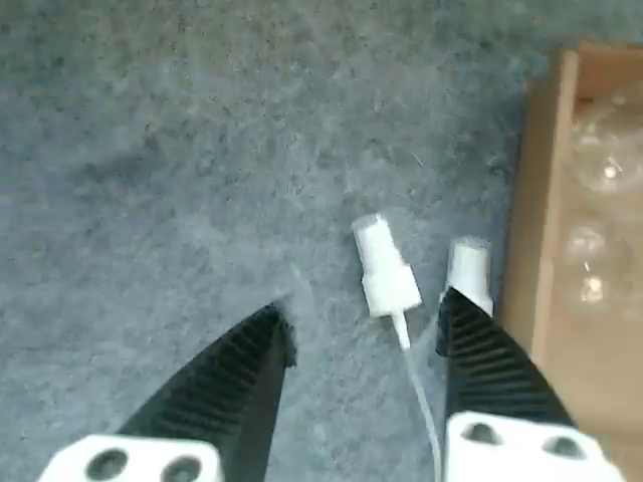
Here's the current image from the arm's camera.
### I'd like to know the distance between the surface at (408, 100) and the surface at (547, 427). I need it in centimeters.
Close to 15.7 cm.

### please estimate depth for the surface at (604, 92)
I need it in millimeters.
Close to 189 mm.

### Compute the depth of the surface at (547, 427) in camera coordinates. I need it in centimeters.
Its depth is about 8.1 cm.

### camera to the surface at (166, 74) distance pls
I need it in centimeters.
I'd estimate 21.0 cm.

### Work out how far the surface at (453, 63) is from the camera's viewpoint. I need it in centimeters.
20.4 cm or so.

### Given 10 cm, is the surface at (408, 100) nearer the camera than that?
no

